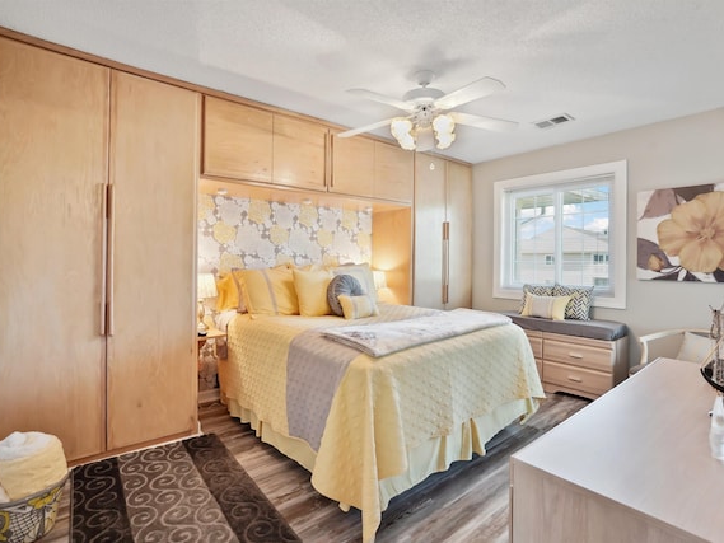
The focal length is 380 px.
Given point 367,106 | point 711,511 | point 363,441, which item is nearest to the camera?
point 711,511

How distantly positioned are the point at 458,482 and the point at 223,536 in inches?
48.5

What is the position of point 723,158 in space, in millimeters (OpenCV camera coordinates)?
(2877, -901, 2945)

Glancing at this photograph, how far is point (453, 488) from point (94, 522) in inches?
69.6

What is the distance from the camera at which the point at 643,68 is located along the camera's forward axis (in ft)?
7.72

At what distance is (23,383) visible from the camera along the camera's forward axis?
213 centimetres

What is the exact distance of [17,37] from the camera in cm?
210

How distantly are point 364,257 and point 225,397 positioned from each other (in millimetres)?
2003

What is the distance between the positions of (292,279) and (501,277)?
103 inches

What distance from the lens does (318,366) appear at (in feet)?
6.59

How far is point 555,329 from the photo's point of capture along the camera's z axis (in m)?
3.56

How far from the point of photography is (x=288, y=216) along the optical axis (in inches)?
146

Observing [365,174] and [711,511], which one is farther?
[365,174]

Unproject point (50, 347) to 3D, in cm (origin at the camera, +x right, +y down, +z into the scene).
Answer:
(-178, 44, 220)

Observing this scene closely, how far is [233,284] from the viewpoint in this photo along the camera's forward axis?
317 cm

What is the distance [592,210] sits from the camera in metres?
3.79

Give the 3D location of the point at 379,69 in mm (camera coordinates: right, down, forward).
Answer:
(115, -1284, 2399)

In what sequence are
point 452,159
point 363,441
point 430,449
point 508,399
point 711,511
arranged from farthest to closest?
point 452,159 > point 508,399 > point 430,449 > point 363,441 > point 711,511

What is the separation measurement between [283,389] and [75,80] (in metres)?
2.20

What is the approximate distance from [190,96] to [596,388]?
13.2 feet

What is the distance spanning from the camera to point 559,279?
4081 mm

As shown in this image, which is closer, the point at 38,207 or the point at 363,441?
the point at 363,441

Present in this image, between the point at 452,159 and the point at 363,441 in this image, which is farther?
the point at 452,159
